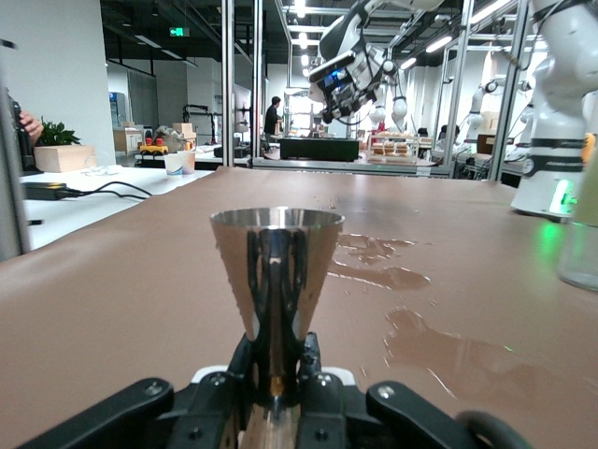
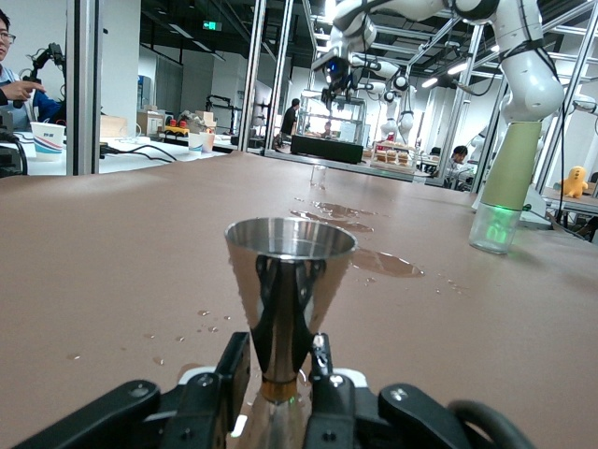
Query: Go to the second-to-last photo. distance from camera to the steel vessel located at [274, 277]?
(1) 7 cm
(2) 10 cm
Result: (2) 10 cm
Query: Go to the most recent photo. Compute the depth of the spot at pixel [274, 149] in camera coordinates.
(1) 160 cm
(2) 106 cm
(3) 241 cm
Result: (3) 241 cm
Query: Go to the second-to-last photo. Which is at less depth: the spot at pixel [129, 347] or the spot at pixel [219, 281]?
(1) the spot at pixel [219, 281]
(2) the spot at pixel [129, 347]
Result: (2) the spot at pixel [129, 347]
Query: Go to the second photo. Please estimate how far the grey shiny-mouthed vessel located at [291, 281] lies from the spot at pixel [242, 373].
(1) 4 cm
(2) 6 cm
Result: (2) 6 cm
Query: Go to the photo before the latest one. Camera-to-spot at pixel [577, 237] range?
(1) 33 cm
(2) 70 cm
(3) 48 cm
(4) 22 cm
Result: (3) 48 cm
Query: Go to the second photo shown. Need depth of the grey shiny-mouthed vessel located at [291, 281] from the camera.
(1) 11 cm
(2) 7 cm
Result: (1) 11 cm
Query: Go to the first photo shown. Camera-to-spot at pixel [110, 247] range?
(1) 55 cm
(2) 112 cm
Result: (1) 55 cm
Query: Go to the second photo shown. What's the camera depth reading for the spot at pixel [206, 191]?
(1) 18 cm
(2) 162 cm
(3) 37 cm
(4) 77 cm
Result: (4) 77 cm
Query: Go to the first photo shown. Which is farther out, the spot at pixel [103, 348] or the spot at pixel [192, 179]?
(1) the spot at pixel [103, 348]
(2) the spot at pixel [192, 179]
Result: (2) the spot at pixel [192, 179]
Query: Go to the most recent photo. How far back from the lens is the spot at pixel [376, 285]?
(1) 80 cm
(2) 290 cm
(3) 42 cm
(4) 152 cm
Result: (3) 42 cm
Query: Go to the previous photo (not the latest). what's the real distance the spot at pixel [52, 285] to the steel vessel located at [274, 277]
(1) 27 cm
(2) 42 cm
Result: (2) 42 cm
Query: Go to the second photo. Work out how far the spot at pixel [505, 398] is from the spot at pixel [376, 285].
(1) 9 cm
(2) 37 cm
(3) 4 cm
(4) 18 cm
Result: (4) 18 cm
